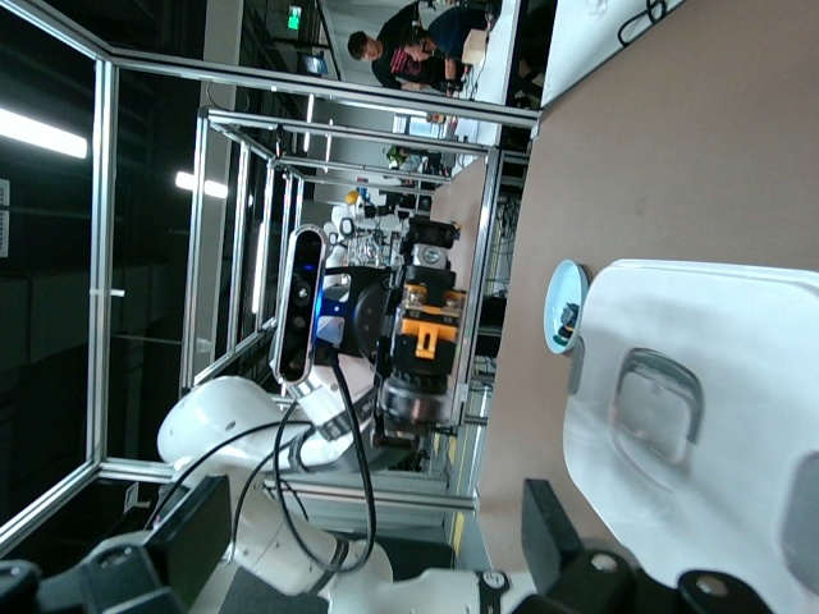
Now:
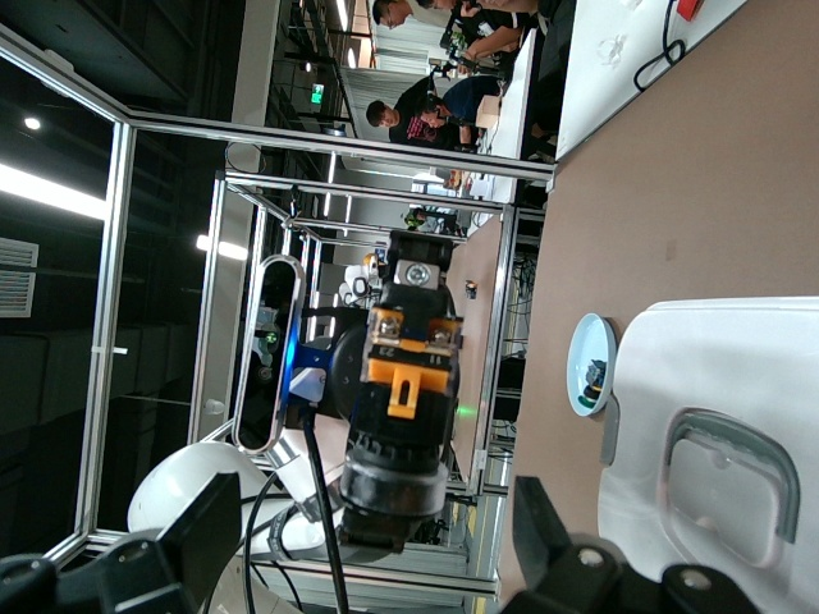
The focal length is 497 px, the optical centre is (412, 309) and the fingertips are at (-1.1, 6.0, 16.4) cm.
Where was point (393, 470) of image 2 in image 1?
[418, 391]
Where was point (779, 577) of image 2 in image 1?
[686, 469]
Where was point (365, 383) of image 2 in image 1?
[399, 335]
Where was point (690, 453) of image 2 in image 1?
[635, 382]
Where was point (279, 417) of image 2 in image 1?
[310, 357]
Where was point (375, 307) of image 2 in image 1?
[405, 281]
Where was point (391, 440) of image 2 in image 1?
[417, 372]
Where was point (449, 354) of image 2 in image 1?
[457, 316]
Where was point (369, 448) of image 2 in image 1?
[401, 377]
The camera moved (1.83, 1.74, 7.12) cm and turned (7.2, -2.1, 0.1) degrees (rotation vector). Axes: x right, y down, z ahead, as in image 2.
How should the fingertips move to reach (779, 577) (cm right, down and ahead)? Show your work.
Same point in image 1: (686, 469)
Lens distortion: small
Corrected for the turn = (686, 469) rotated by (-7.2, 2.1, -0.1) degrees = (726, 545)
Shift in x = 726 − 779 = -53 px
Pixels from centre = 726 − 412 = 314 px
Depth = (focal length × move right − pixels from centre × move ahead) / shift = (497 × 1.83 − 314 × 7.12) / (-53) = (909.51 − 2235.68) / (-53) = -1326.17 / (-53) = 25.0 cm
Right of the camera ≈ 18.6 cm
Down from the camera ≈ 13.6 cm
Offset = (right, down, depth) − fingertips = (18.6, 13.6, 25.0) − (-1.1, 6.0, 16.4) = (19.7, 7.6, 8.6) cm
Between the fingers? no
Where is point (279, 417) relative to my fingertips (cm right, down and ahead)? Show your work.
Same point in image 1: (310, 357)
Lens distortion: small
Corrected for the turn = (310, 357) rotated by (-7.2, 2.1, -0.1) degrees = (327, 421)
Shift in x = 327 − 279 = 48 px
Pixels from centre = 327 − 412 = -85 px
Depth = (focal length × move right − pixels from centre × move ahead) / shift = (497 × 1.83 − (-85) × 7.12) / 48 = (909.51 − (-605.2)) / 48 = 1514.71 / 48 = 31.6 cm
Right of the camera = (x − centre x) × depth / focal length = (279 − 412) × 31.6 / 497 = -8.5 cm
Down from the camera = (y − centre y) × depth / focal length = (417 − 309) × 31.6 / 497 = 6.9 cm
Offset = (right, down, depth) − fingertips = (-8.5, 6.9, 31.6) − (-1.1, 6.0, 16.4) = (-7.4, 0.9, 15.2) cm
Between the fingers? no
